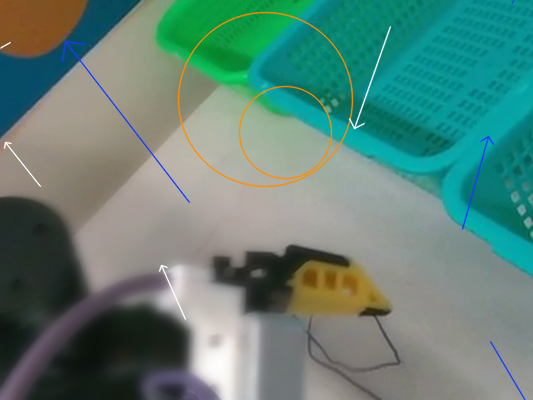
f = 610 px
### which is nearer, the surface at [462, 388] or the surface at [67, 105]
I'd say the surface at [462, 388].

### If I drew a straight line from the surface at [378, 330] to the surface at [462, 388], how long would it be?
Roughly 8.2 cm.

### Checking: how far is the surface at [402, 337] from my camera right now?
That's 46.1 cm.

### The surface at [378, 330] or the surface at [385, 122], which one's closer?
The surface at [378, 330] is in front.

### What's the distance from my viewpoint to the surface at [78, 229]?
Around 81.7 cm.

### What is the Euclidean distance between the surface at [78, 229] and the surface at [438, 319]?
Around 52.9 cm, point to point.

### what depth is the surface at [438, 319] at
45.4 cm, roughly.

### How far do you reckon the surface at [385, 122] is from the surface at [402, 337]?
Close to 23.4 cm.

